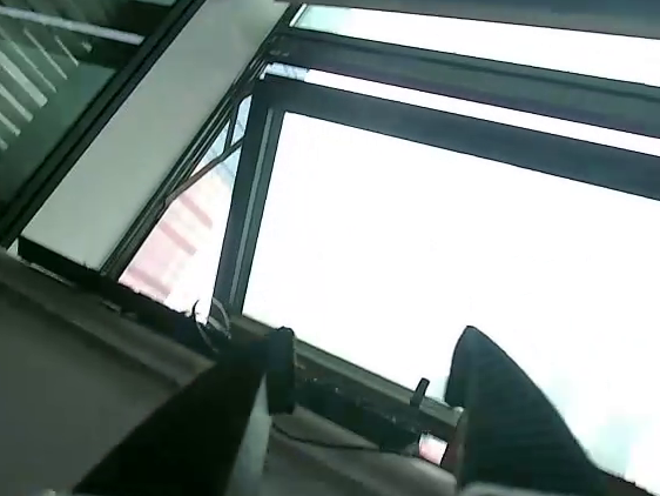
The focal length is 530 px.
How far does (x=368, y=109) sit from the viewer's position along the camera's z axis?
0.930m

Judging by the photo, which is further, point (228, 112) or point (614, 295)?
point (228, 112)

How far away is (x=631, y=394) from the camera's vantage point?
2.352ft

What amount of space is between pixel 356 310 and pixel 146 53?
0.540m

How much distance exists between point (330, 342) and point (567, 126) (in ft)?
1.658

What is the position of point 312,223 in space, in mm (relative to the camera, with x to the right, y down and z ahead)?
(-30, -43, 944)

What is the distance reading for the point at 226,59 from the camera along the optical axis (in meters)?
0.978

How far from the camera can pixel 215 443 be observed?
0.293 feet

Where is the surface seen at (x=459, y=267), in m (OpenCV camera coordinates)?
(0.205, 0.031, 0.834)

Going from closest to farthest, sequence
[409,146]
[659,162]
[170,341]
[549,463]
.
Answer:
[549,463]
[170,341]
[659,162]
[409,146]

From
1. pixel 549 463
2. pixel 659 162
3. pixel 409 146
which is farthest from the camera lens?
pixel 409 146

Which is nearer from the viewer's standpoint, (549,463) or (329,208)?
(549,463)

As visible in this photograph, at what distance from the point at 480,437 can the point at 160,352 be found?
0.423m

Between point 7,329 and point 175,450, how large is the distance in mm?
563

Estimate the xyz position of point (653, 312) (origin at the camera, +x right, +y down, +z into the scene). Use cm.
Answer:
(43.8, 8.7, 71.4)

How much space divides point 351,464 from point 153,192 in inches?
25.31

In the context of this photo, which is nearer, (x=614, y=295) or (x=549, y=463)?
(x=549, y=463)

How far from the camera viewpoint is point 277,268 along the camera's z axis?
0.953 meters

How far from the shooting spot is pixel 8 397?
0.527m

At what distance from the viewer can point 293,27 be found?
108.7cm

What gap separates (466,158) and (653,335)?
1.207 feet

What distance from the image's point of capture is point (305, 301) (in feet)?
3.027

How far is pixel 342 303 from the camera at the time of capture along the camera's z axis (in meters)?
0.897
